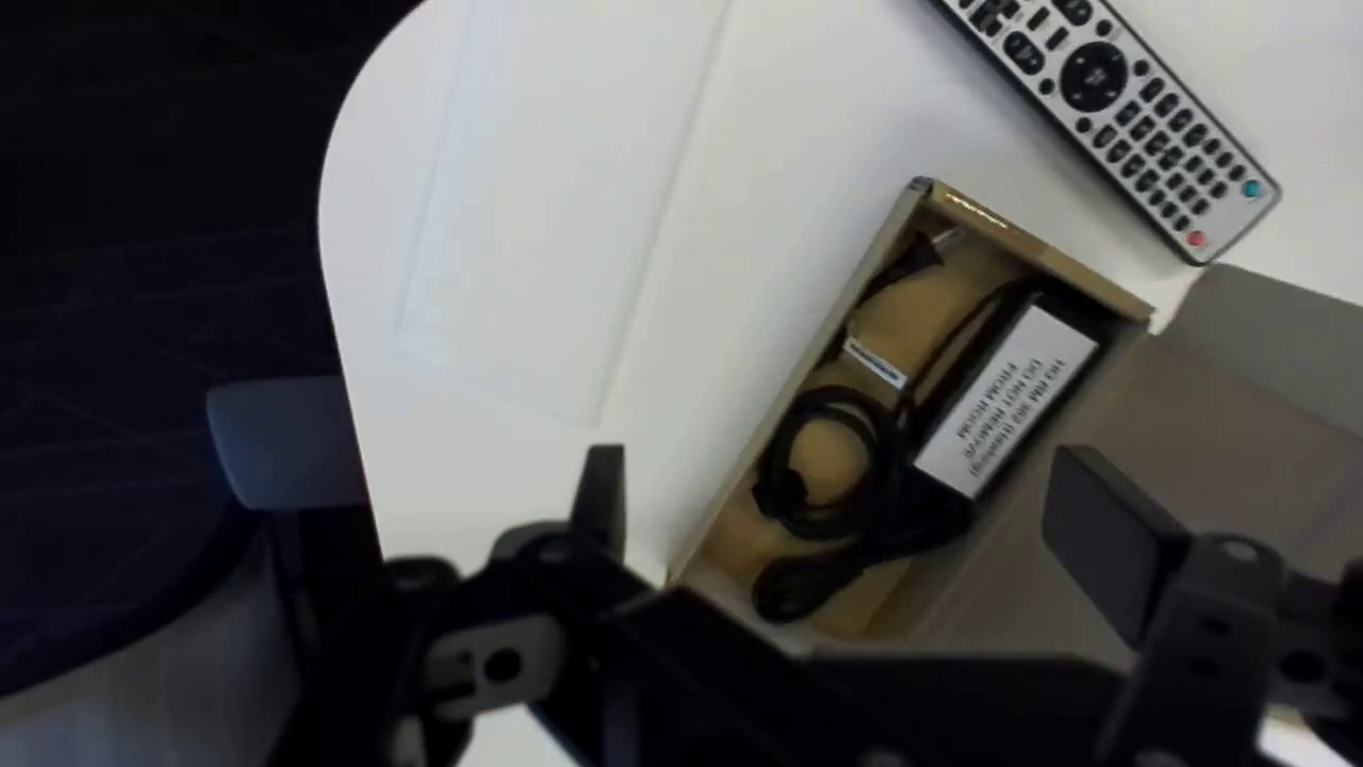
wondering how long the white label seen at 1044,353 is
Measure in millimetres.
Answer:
I'd say 97 millimetres.
